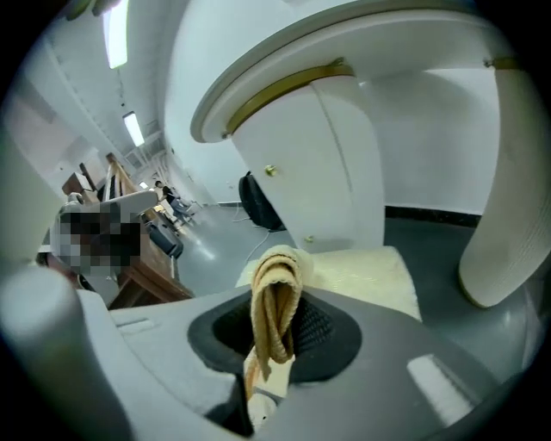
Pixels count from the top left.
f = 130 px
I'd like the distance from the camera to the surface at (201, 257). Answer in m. roughly 1.435m
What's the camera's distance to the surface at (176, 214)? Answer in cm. roughly 361.7cm
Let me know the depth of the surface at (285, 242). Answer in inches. roughly 39.2in
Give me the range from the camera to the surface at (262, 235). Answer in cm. roughly 121.8cm
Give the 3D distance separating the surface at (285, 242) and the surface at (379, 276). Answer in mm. roughly 850mm
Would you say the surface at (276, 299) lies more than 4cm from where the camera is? yes
